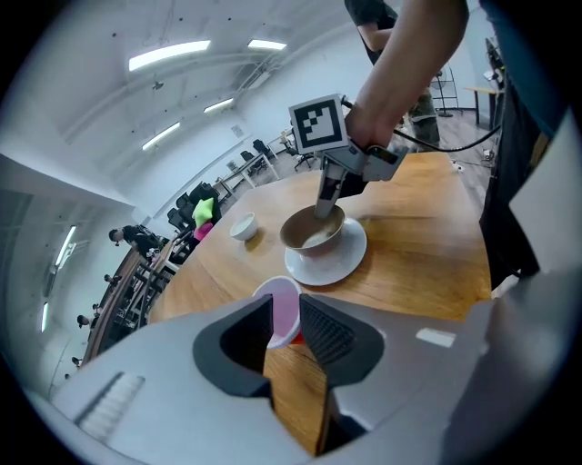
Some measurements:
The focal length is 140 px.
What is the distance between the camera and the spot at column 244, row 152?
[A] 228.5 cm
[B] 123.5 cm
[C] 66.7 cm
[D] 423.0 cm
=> D
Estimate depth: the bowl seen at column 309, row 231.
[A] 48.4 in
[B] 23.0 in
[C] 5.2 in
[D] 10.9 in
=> D
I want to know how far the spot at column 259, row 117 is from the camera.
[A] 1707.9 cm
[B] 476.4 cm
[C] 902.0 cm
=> B
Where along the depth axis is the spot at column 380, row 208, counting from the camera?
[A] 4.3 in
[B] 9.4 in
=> B
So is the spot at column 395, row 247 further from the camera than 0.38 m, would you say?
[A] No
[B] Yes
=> A
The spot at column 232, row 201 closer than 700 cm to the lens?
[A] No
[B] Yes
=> B
